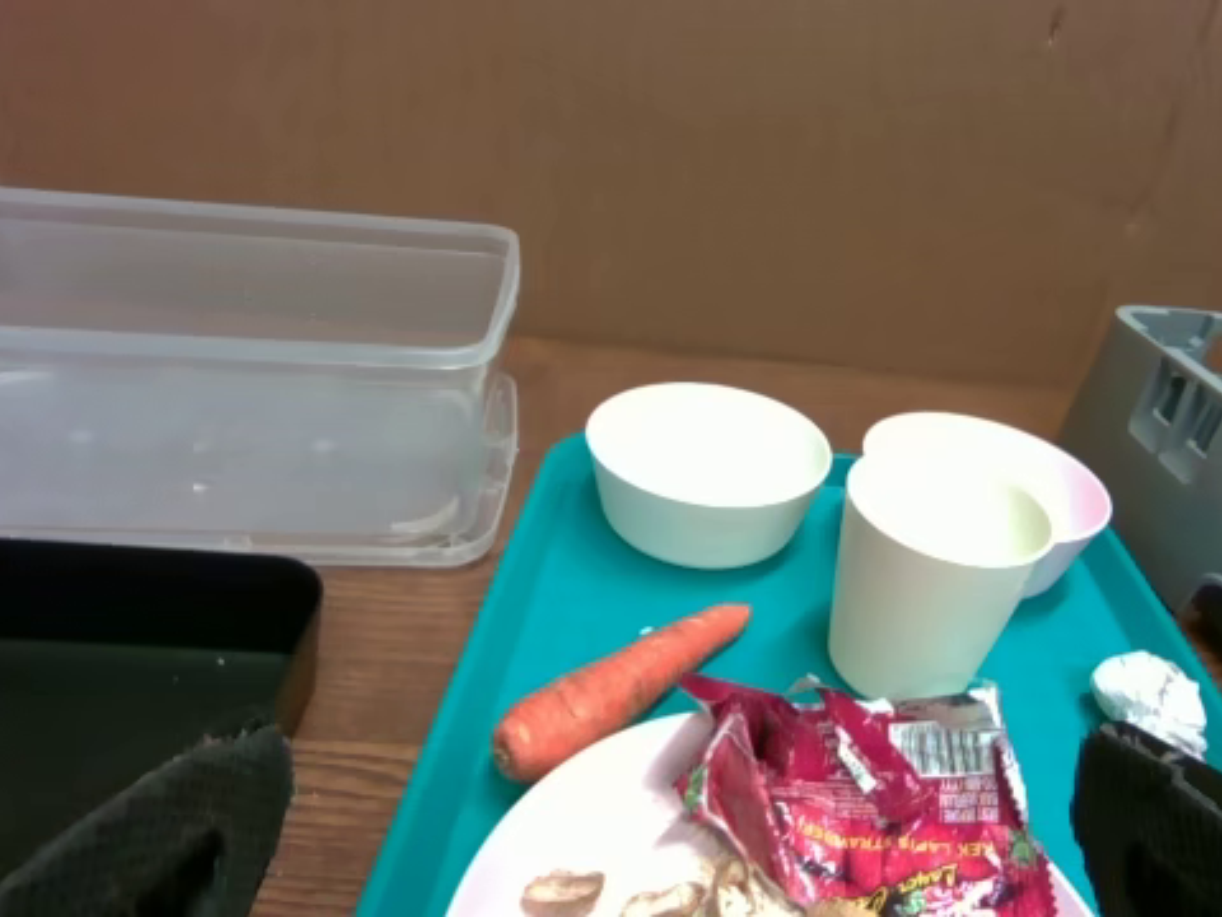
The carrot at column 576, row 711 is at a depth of 27.1cm.
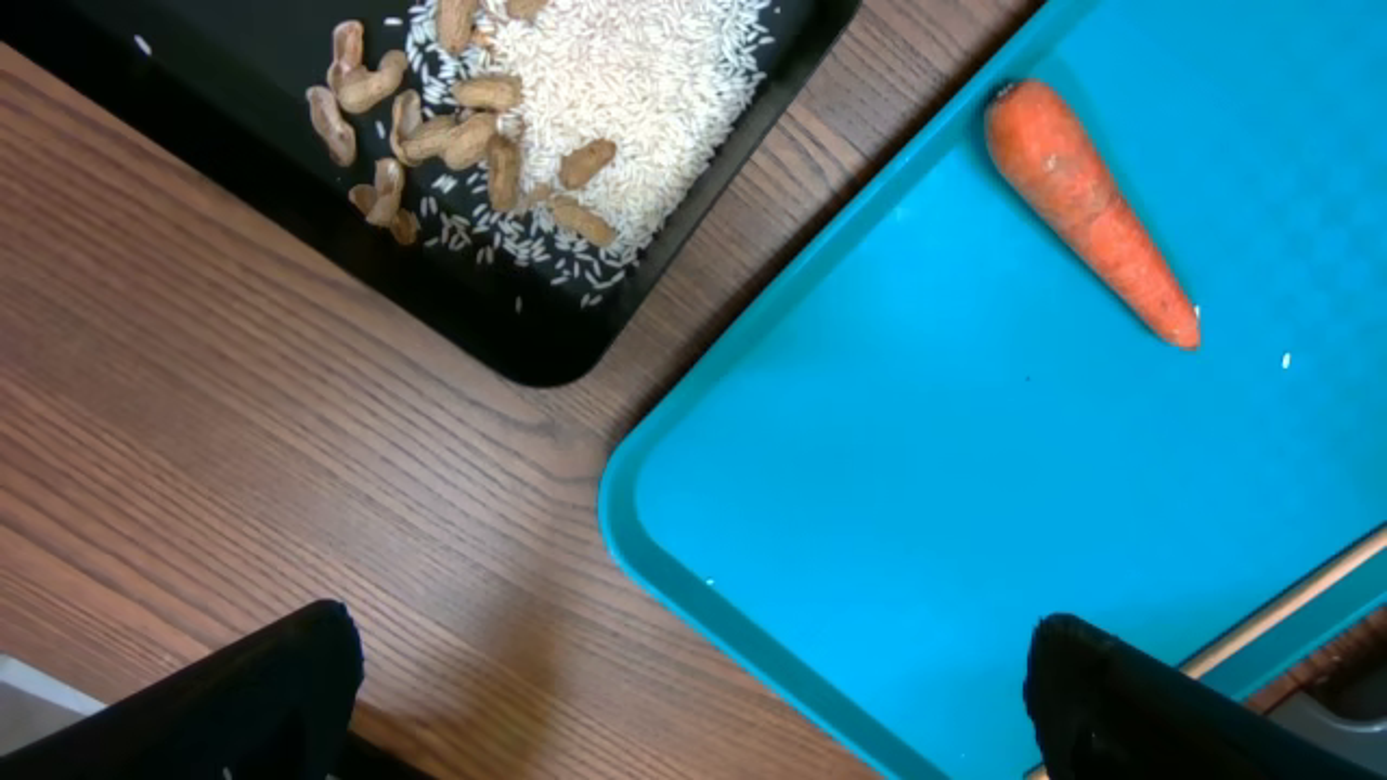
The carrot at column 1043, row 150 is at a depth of 23.7cm.
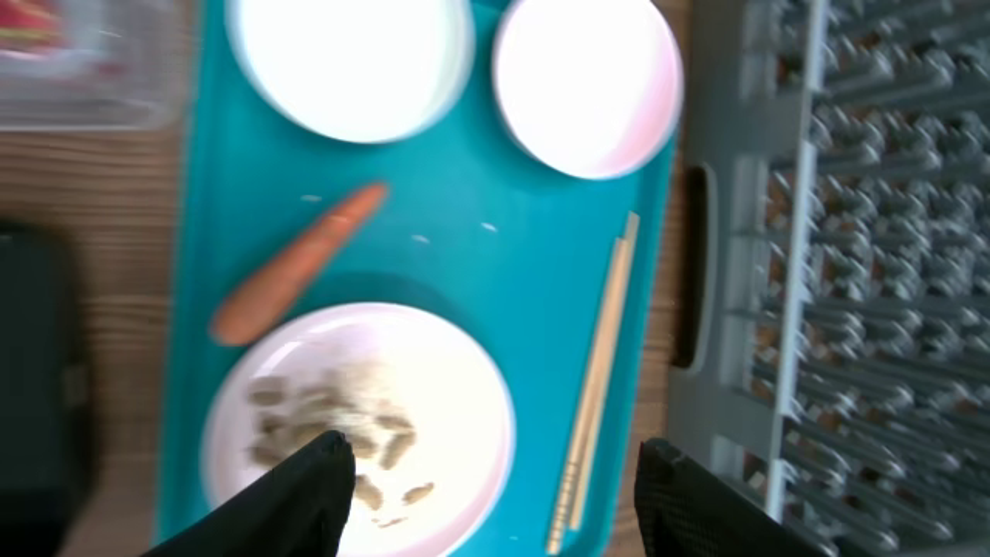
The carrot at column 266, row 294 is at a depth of 28.2cm.
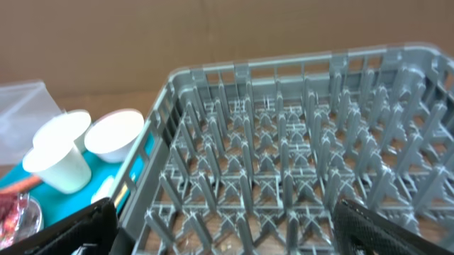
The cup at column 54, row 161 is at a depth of 36.6cm.
